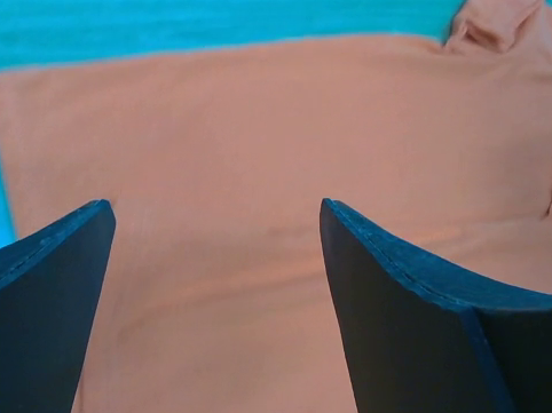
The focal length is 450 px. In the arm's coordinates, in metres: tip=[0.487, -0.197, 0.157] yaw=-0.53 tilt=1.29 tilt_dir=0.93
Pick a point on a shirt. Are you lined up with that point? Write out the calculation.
Shirt: pixel (265, 142)
Spot straight below the gripper: (147, 265)
Offset right in the picture ≈ 0.077 m
Offset up in the picture ≈ 0.089 m
Picture right, in the arm's axes = (cos(yaw), sin(yaw)) = (cos(-0.53), sin(-0.53)) = (0.863, -0.506)
Picture up, in the arm's axes = (-sin(yaw), cos(yaw)) = (0.506, 0.863)
Move = offset right · picture right + offset up · picture up = 0.077 · (0.863, -0.506) + 0.089 · (0.506, 0.863) = (0.111, 0.038) m
New position = tip + move = (0.487, -0.197) + (0.111, 0.038) = (0.598, -0.159) m
Length of the move = √(0.111² + 0.038²) = 0.117 m
Lined up (within 0.02 m)? 0.117 ≥ 0.02, so no
